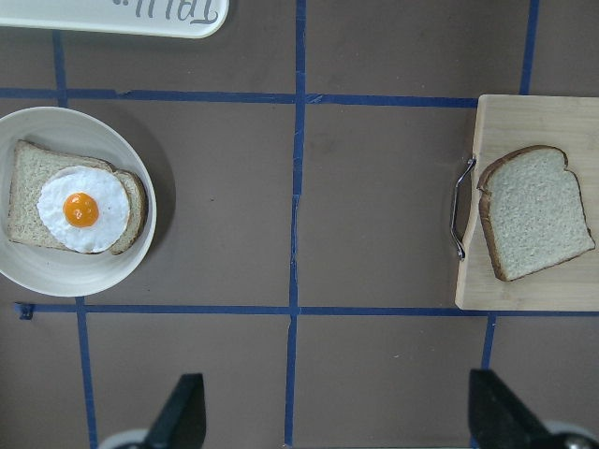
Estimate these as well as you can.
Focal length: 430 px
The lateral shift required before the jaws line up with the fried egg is 23.5 cm to the left.
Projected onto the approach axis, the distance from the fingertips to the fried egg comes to 29.1 cm.
